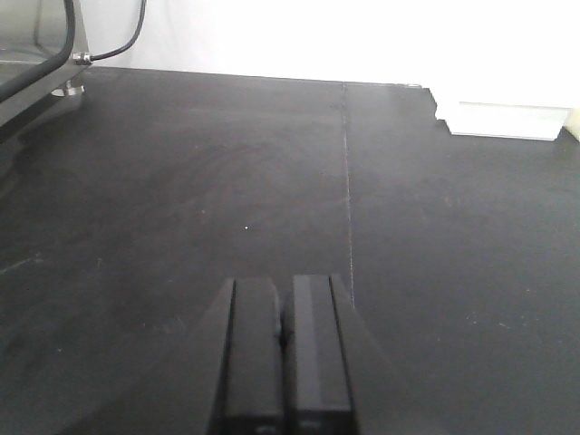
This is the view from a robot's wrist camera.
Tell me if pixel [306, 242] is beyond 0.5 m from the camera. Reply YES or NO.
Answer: NO.
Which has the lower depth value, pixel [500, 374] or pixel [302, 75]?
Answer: Pixel [500, 374] is closest.
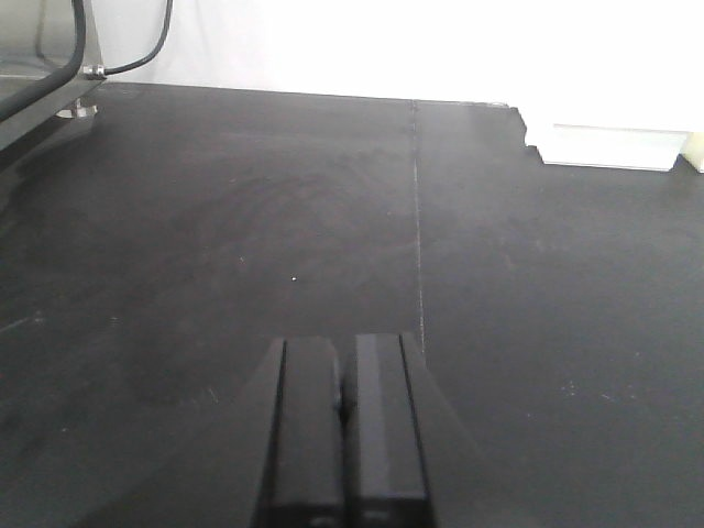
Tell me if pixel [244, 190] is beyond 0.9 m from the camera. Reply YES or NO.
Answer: NO.
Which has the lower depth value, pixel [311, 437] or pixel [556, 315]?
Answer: Pixel [311, 437] is closest.
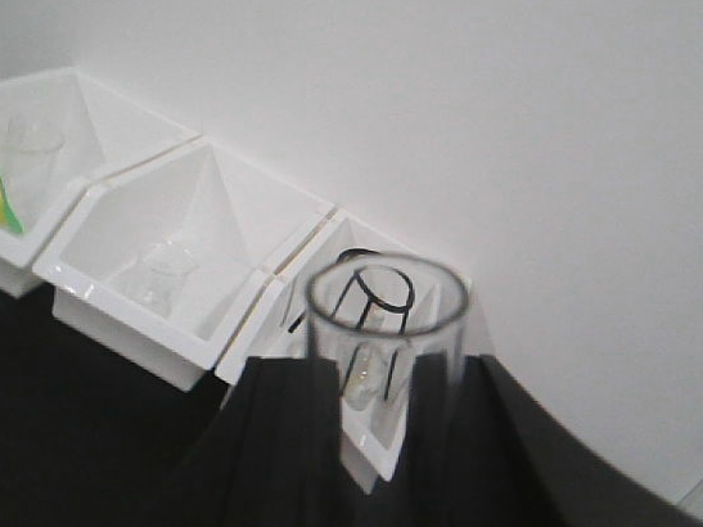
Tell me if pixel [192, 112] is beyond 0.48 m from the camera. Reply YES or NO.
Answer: YES.
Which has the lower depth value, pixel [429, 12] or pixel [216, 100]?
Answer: Pixel [429, 12] is closest.
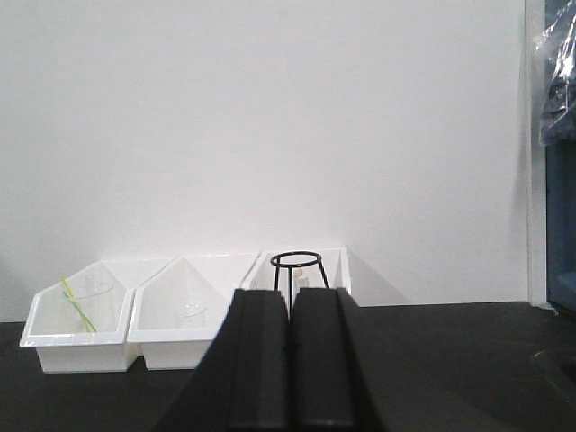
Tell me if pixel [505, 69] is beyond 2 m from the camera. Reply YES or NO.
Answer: NO.
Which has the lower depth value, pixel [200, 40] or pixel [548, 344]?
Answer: Pixel [548, 344] is closest.
